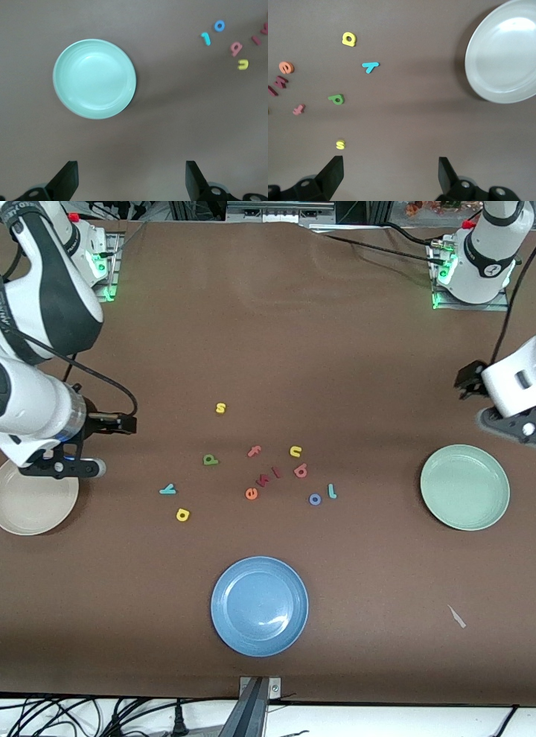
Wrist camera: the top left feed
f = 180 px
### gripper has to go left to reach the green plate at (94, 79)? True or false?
true

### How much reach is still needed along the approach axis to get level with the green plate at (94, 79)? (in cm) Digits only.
30.2

